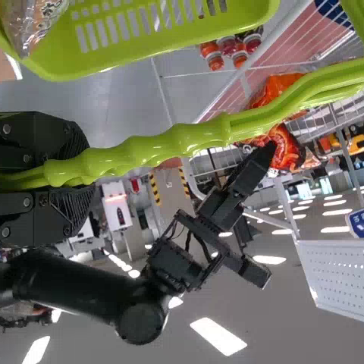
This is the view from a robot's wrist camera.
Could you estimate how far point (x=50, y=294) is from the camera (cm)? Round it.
45 cm
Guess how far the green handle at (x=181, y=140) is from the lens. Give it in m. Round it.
0.14 m
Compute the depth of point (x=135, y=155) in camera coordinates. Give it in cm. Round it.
14 cm
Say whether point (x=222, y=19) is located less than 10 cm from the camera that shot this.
no
